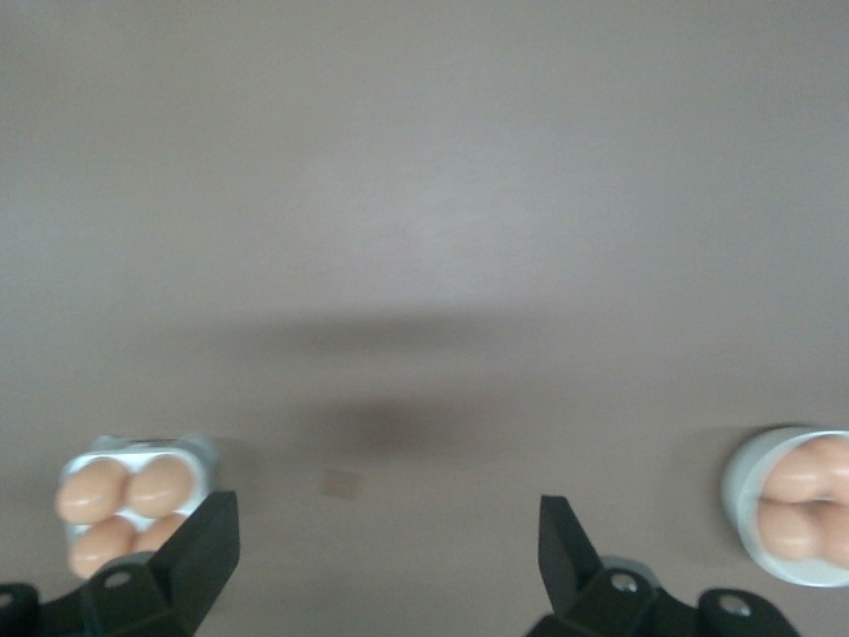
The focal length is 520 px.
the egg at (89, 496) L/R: left
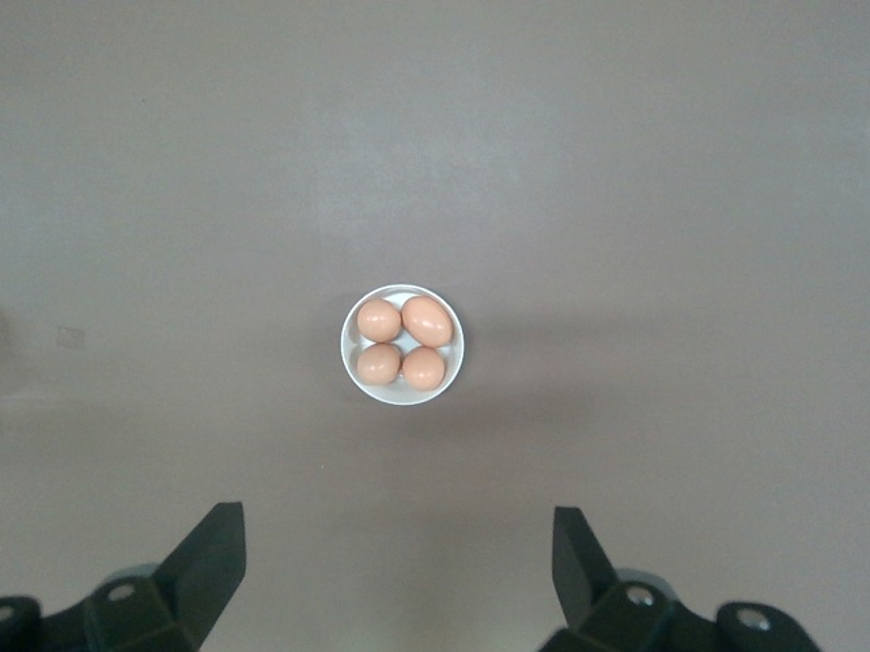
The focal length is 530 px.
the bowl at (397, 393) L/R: left
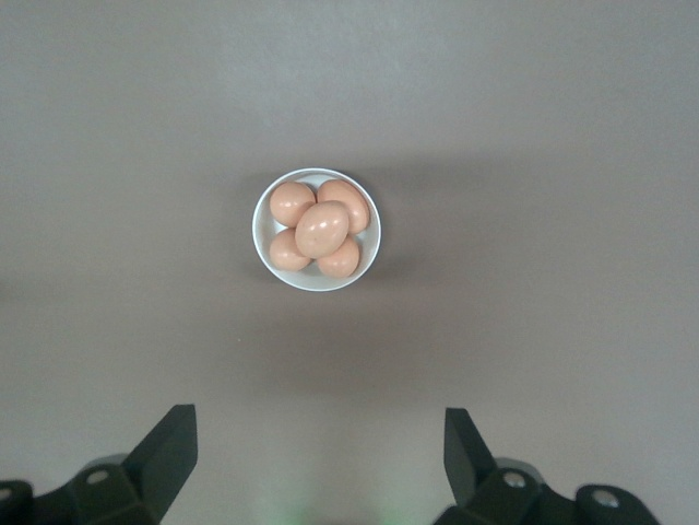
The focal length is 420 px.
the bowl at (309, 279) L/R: left
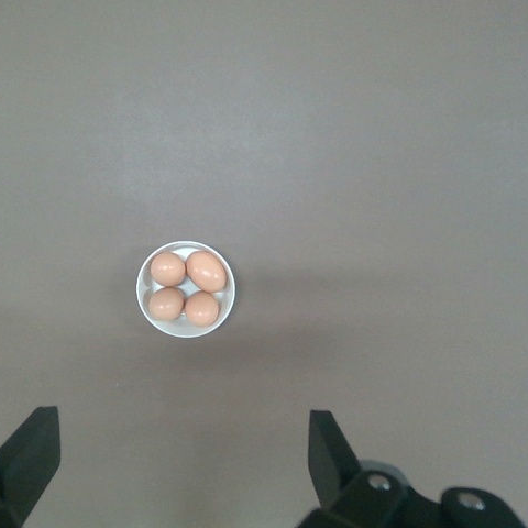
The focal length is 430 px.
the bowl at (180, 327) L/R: left
